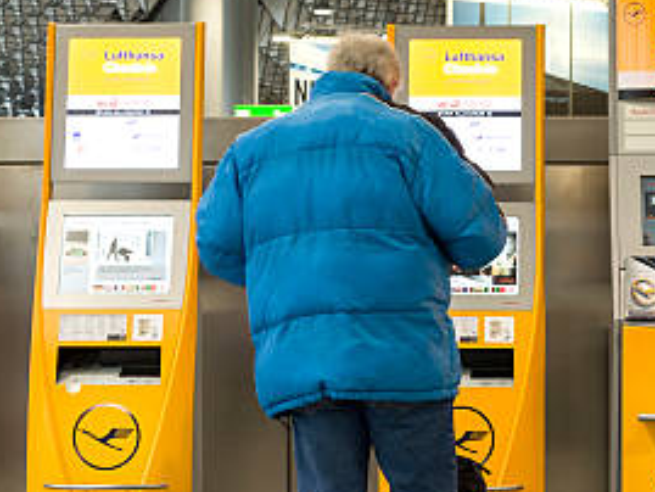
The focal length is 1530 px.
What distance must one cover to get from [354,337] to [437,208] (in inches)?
13.6

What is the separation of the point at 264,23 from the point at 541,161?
13582mm

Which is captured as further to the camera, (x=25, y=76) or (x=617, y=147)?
(x=25, y=76)

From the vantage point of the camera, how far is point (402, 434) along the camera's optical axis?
3401mm

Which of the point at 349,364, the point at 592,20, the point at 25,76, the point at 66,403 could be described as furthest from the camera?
the point at 25,76

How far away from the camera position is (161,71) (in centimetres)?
458

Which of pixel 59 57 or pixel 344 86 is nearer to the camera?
pixel 344 86

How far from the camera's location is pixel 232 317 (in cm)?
511

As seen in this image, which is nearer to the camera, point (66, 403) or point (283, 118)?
point (283, 118)

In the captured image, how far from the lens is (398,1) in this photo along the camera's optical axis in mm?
16938

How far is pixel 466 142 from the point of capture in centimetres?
447

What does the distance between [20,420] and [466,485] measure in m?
1.98

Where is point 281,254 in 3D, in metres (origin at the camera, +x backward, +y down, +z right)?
(-3.46, 0.02, -0.10)

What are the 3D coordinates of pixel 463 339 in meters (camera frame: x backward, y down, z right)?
(-4.34, 0.27, 0.39)

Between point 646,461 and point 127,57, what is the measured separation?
75.8 inches

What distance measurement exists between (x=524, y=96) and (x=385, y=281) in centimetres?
130

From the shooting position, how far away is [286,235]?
346 cm

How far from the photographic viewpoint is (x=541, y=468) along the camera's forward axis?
432 cm

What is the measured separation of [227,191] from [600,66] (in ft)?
20.9

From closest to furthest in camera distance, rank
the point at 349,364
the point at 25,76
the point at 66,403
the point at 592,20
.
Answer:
the point at 349,364
the point at 66,403
the point at 592,20
the point at 25,76

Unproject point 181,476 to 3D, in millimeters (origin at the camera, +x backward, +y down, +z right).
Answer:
(-4407, 661, -419)

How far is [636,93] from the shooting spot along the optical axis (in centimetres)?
458

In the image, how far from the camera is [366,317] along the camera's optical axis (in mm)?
3362
